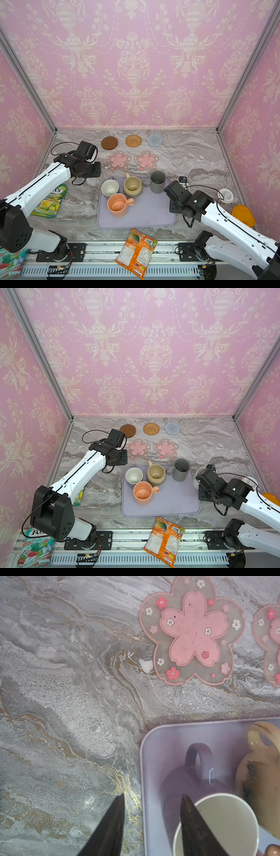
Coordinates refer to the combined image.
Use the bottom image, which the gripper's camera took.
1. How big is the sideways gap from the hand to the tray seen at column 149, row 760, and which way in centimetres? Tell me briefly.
Close to 0.3 cm to the left.
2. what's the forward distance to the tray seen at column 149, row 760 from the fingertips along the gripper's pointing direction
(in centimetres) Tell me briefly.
The tray seen at column 149, row 760: 10.9 cm.
